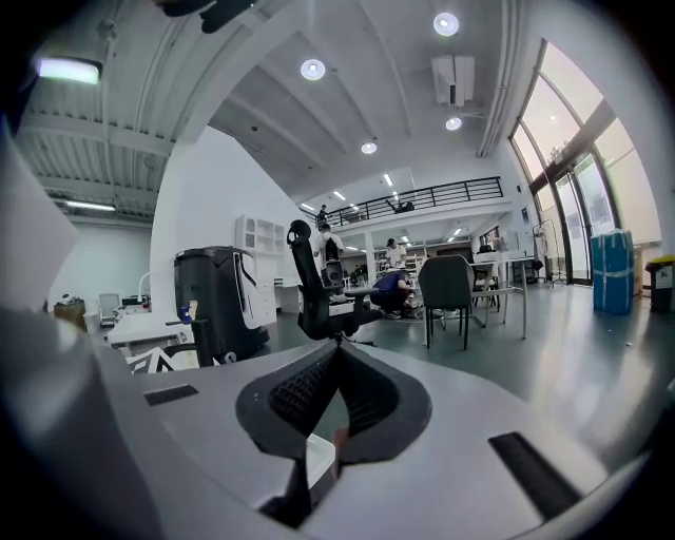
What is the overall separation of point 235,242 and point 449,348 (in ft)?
11.142

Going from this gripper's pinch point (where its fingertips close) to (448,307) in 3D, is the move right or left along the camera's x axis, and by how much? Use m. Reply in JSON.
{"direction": "right", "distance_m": 0.890}

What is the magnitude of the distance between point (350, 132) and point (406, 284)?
6174 millimetres

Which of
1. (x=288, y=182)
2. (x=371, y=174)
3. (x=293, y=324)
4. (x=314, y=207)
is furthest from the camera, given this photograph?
(x=314, y=207)

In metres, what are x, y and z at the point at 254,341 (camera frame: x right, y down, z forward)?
(-0.839, 0.761, 1.395)

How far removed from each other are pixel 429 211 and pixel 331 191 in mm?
4748

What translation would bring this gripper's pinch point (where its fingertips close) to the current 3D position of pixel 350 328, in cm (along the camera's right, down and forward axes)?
(8.6, 37.3, 91.6)

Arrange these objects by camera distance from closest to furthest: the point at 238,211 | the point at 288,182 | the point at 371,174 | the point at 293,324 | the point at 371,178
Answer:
1. the point at 293,324
2. the point at 238,211
3. the point at 371,174
4. the point at 371,178
5. the point at 288,182

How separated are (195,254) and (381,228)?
5738 mm

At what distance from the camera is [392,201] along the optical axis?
20.459 feet

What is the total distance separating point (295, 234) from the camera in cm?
114.3

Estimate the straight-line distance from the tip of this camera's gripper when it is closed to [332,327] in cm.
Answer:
95.8

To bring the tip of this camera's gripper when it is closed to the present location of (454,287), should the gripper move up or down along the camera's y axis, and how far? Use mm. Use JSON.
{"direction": "down", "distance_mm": 119}

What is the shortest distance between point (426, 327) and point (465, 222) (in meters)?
5.922

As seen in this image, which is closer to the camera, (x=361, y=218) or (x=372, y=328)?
(x=372, y=328)

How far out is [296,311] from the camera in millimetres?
3187

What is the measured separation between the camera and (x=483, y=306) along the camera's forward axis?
2046mm

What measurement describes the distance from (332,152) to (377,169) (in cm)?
210.3

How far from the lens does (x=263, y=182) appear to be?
3.257 meters

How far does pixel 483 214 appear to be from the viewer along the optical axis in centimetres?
411.7

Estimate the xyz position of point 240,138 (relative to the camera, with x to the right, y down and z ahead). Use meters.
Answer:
(-3.785, -4.897, 4.622)

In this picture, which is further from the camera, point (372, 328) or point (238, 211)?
point (238, 211)

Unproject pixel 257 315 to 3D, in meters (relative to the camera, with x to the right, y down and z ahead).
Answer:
(-0.848, 0.533, 1.525)

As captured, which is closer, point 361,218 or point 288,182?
point 361,218

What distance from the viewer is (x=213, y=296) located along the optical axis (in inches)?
43.95

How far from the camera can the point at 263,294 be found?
2378 millimetres

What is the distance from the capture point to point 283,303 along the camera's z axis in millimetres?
3320
